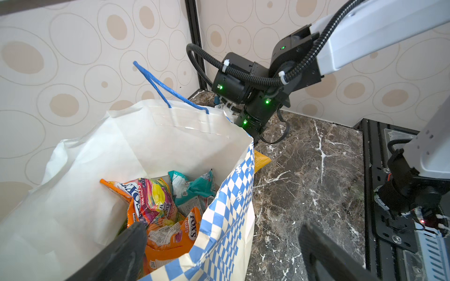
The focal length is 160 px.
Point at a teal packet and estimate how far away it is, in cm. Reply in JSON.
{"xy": [186, 189], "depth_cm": 34.3}
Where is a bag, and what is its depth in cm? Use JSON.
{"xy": [147, 139], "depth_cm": 33.2}
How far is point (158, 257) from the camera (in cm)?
24.5
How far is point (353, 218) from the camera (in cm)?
37.6
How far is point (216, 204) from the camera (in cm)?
16.3
